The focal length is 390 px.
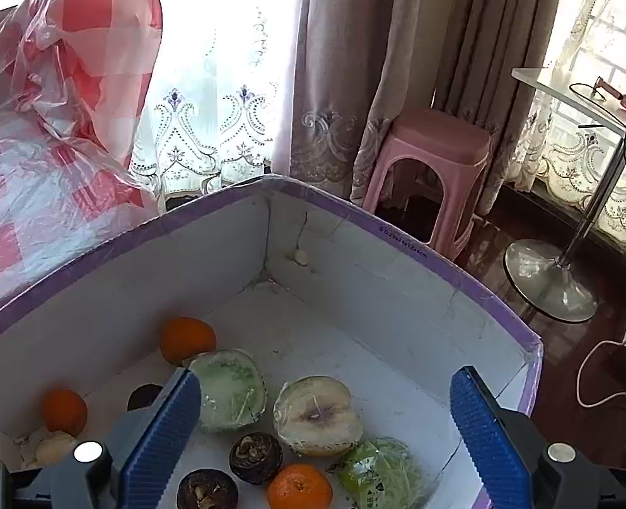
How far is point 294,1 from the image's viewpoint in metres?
0.873

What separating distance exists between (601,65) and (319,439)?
1.700 m

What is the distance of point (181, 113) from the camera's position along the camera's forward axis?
101.2 centimetres

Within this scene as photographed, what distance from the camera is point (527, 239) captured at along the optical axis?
4.599 ft

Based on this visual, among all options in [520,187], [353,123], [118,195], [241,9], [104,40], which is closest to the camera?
[118,195]

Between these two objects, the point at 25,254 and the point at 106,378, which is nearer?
the point at 25,254

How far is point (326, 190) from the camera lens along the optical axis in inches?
47.83

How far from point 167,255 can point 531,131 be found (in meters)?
1.458

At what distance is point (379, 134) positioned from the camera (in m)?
1.035

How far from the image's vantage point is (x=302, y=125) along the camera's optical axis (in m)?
1.079

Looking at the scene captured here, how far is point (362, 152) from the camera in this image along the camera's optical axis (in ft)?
3.547

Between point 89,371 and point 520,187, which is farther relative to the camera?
point 520,187

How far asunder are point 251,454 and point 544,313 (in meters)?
1.231

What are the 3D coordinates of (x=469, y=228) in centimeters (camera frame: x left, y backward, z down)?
(-52.7, -123.9, -9.1)

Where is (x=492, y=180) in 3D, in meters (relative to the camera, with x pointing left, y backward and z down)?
(-0.676, -1.341, -0.288)

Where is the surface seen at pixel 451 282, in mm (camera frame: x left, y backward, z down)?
(-92, -245, 18)

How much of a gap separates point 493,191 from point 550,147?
0.380 m

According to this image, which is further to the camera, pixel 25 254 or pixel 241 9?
pixel 241 9

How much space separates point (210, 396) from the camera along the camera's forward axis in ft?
0.794

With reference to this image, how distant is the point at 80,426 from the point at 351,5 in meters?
0.964

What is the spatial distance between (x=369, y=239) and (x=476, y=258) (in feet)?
3.844

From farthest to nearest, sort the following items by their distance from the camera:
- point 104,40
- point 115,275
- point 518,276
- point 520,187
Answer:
point 520,187 → point 518,276 → point 104,40 → point 115,275

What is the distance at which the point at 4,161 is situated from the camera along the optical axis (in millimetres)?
309
